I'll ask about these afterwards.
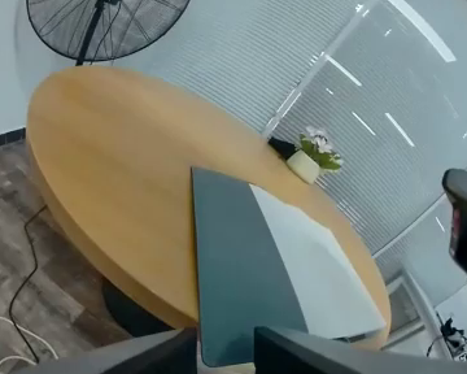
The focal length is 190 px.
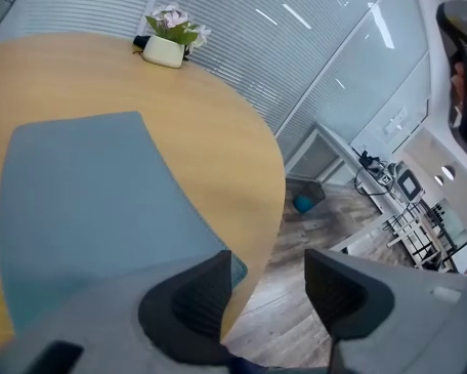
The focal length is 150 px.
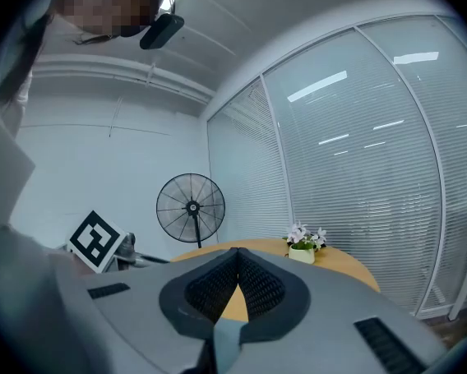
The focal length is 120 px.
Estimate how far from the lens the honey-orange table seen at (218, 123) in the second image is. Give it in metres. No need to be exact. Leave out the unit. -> 0.29
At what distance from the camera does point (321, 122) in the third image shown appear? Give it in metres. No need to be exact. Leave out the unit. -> 0.71
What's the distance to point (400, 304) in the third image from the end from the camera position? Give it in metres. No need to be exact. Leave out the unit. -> 1.22
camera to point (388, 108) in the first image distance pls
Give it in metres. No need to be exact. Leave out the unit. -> 0.89
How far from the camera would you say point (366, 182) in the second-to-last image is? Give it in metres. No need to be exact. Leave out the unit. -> 0.79
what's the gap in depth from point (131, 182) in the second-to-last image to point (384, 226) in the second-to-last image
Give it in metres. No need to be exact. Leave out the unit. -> 2.03
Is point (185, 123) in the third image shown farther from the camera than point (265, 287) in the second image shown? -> Yes
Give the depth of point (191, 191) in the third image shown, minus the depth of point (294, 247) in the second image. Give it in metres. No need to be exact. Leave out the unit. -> 0.26
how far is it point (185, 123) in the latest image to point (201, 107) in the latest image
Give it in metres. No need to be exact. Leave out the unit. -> 0.45
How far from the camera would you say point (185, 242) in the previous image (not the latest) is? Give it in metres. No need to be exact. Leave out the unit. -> 0.12
